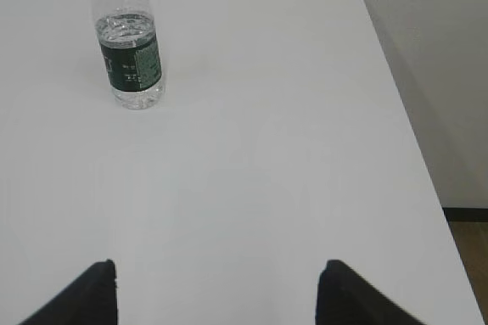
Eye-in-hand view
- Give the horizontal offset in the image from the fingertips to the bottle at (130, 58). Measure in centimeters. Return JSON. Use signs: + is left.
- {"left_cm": 7.7}
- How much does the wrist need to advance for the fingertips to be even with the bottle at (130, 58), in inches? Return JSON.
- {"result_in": 13.2}
